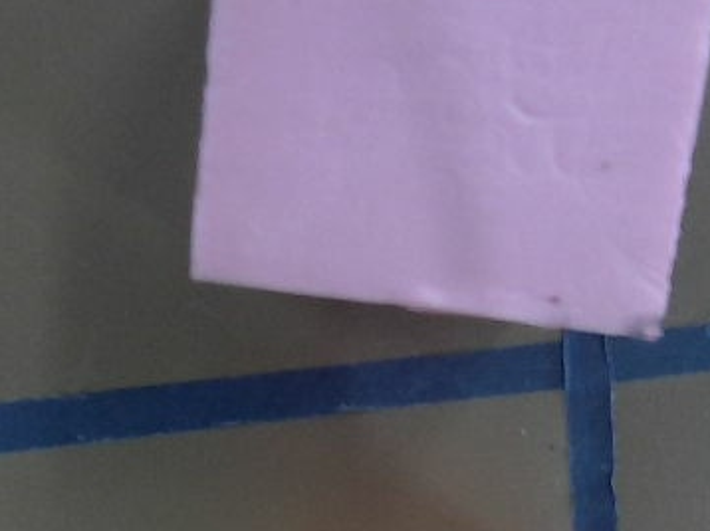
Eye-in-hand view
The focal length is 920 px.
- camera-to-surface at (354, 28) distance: 122 millimeters
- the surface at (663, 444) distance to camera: 191 millimeters
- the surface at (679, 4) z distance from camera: 124 millimeters
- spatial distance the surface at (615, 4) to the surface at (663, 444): 104 millimeters
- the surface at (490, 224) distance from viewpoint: 126 millimeters
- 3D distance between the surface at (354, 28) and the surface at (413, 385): 84 millimeters
